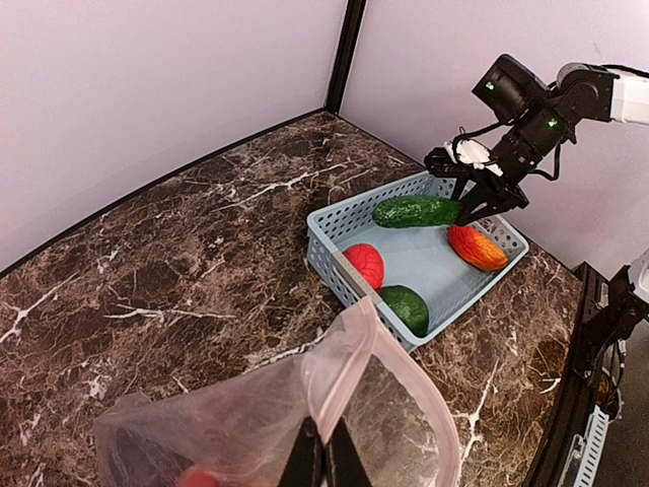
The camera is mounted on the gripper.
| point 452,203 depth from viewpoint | 45.1 cm |
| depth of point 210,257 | 46.6 cm |
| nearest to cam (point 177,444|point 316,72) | point 177,444 |
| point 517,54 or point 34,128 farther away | point 517,54 |
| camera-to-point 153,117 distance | 49.2 cm |
